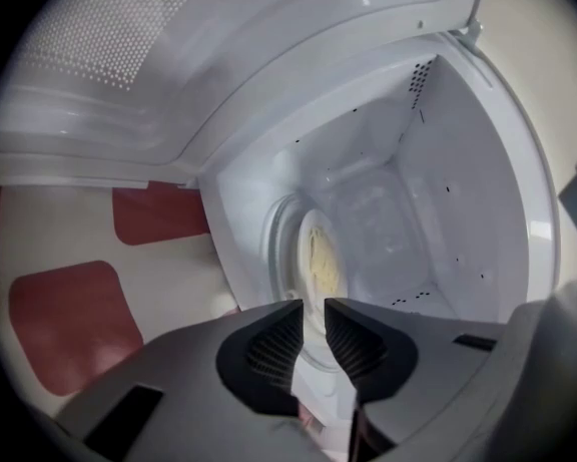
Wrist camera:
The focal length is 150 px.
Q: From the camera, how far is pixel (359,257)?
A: Roughly 11.8 inches
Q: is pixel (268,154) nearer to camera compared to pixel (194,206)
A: Yes
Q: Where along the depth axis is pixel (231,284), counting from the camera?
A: Roughly 4.5 inches
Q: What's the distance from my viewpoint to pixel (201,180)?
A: Roughly 4.5 inches
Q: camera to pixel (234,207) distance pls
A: Roughly 4.5 inches
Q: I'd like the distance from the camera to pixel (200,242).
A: Roughly 5.1 inches
